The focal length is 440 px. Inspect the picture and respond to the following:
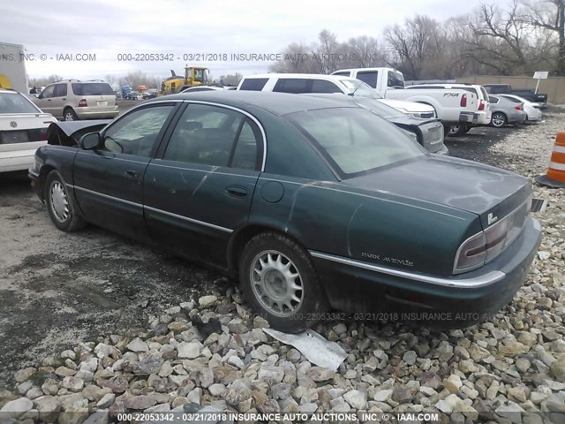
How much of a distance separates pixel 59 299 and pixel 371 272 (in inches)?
96.4

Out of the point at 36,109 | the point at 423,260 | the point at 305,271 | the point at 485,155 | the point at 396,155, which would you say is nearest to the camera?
the point at 423,260

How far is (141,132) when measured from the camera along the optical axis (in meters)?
3.98

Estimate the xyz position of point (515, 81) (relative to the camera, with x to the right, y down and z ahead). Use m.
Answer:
(25.63, -14.35, 48.72)

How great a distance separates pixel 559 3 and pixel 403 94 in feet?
164

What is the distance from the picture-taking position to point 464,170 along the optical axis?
3160 millimetres

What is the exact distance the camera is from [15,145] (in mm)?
6191

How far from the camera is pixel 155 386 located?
2527 millimetres

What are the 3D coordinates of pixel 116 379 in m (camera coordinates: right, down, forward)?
(-0.97, 0.98, 2.60)

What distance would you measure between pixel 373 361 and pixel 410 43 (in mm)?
77602

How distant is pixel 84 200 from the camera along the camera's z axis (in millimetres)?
4383

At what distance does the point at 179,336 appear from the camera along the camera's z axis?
9.88ft

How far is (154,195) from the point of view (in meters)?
3.62

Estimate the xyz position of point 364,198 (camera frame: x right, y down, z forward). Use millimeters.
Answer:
(477, -80, 2584)

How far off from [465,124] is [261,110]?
39.4ft

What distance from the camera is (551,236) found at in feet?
15.9

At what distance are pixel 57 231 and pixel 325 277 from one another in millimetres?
3541

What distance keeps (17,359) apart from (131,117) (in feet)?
7.57

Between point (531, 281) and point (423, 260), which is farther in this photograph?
point (531, 281)

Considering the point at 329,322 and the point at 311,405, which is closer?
the point at 311,405

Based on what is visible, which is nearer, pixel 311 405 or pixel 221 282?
pixel 311 405

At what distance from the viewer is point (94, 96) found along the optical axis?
16109 millimetres

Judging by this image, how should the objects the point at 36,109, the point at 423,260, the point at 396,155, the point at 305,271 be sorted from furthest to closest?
the point at 36,109, the point at 396,155, the point at 305,271, the point at 423,260
